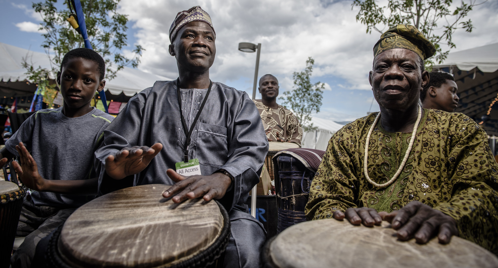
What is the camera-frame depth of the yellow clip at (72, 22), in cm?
370.5
